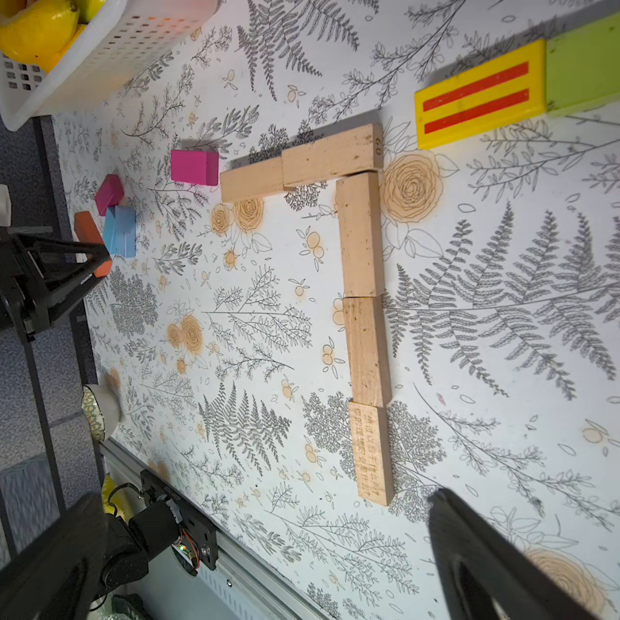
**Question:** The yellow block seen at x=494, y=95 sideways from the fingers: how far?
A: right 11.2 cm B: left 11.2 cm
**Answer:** A

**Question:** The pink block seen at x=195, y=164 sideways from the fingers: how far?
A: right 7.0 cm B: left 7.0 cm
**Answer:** B

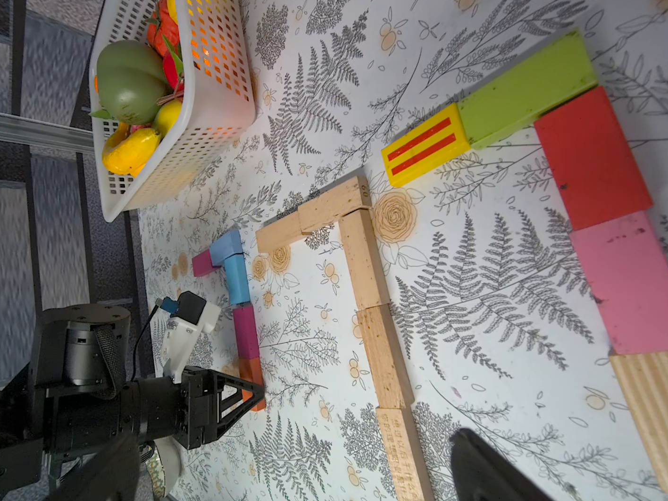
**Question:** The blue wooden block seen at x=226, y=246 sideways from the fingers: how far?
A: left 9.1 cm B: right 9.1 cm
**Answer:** A

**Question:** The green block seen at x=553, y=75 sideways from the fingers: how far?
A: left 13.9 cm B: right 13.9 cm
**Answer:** B

